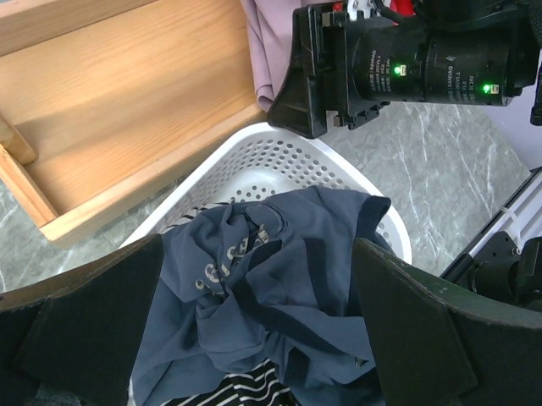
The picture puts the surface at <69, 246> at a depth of 13.2 inches.
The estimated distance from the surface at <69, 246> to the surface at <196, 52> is 11.4 inches.
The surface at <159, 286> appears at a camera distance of 11.0 inches.
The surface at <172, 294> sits 10.9 inches from the camera.
